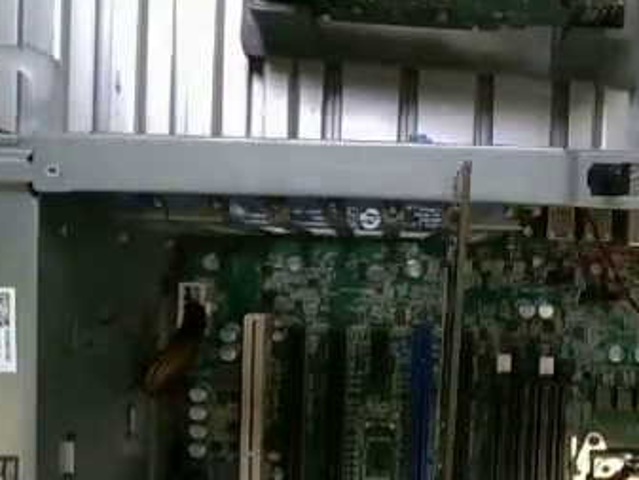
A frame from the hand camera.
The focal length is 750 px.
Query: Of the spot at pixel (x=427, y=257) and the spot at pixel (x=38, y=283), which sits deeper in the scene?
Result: spot at pixel (x=427, y=257)
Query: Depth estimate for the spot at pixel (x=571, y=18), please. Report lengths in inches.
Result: 13.6
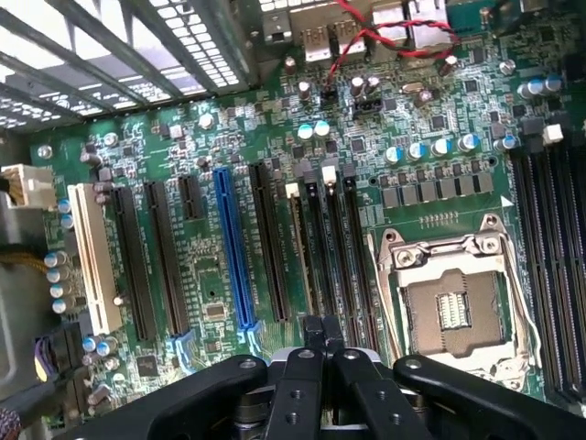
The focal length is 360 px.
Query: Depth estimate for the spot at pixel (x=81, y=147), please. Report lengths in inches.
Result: 8.4
